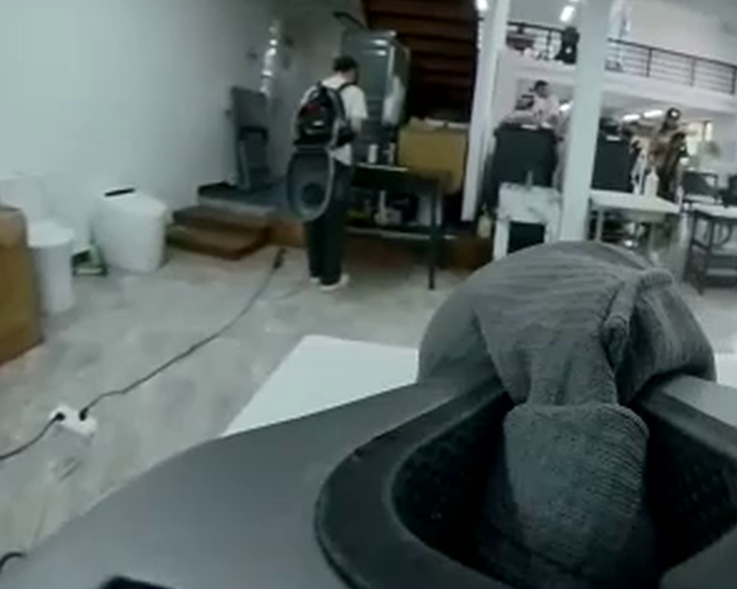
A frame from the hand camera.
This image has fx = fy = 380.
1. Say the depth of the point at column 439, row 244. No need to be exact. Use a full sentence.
Relative to the camera, the point at column 439, row 244 sits at a depth of 3.2 metres.
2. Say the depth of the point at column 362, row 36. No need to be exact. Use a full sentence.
Relative to the camera, the point at column 362, row 36 sits at a depth of 3.2 metres.
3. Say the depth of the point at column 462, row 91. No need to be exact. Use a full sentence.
Relative to the camera, the point at column 462, row 91 sits at a depth of 4.1 metres.
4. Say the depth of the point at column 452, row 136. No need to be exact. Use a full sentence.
Relative to the camera, the point at column 452, row 136 sits at a depth of 3.0 metres.
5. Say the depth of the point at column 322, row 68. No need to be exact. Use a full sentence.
Relative to the camera, the point at column 322, row 68 sits at a depth of 5.1 metres.
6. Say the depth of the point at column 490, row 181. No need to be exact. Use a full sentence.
Relative to the camera, the point at column 490, row 181 sits at a depth of 3.3 metres.
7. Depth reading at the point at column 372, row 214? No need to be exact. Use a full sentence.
In camera coordinates, the point at column 372, row 214 has a depth of 3.3 metres.
